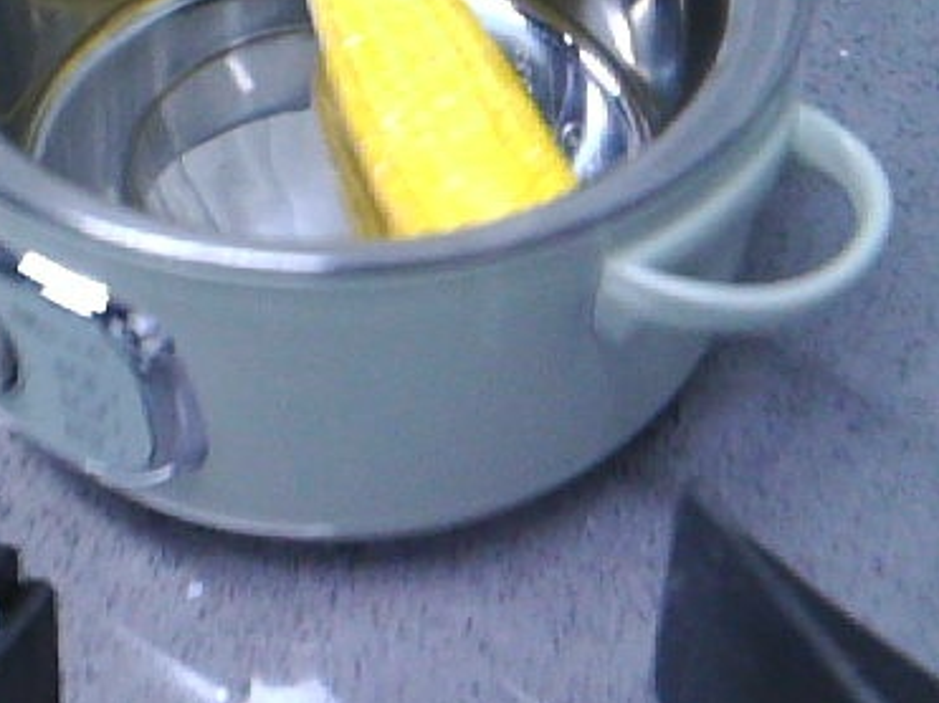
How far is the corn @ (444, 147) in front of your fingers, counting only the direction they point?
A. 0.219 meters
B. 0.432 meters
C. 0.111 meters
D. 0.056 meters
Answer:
A
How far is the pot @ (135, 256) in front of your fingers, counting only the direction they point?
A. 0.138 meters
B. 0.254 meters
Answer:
A
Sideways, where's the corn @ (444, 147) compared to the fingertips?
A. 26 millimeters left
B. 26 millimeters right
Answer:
B
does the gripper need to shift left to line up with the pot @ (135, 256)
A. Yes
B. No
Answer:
A
